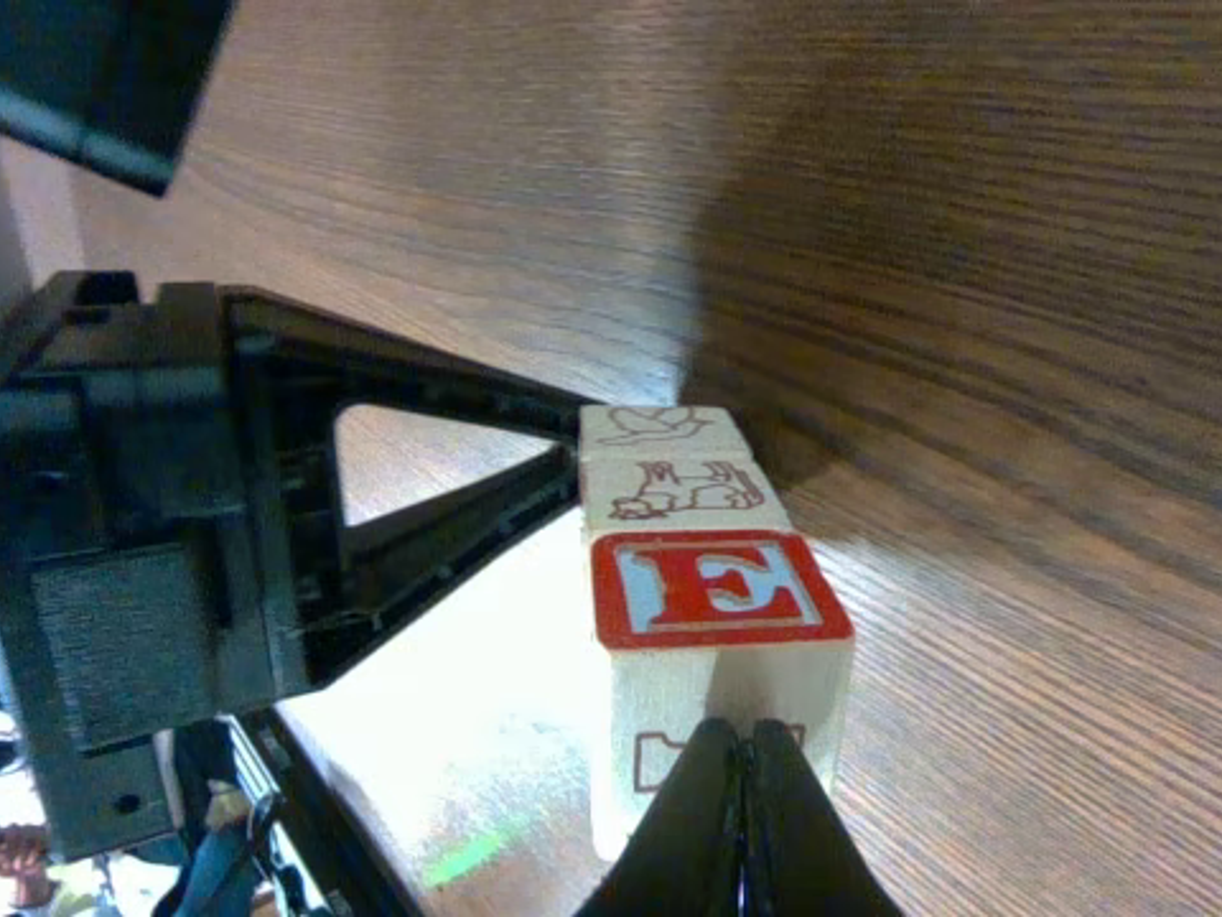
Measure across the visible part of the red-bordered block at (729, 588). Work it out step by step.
True size ≈ 3.1 cm
Endpoints: (595, 592), (829, 586)
Apparent size = √((829 - 595)² + (592 - 586)²) = 234 px
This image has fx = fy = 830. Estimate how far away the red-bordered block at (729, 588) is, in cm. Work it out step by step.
Distance = focal length × true size / apparent size = 830 × 3.1 / 234 = 11.0 cm
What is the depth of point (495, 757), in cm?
29.7
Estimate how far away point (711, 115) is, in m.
0.164
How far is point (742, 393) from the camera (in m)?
0.173
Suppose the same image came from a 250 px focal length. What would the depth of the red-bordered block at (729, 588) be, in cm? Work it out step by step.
Distance = focal length × true size / apparent size = 250 × 3.1 / 234 = 3.3 cm
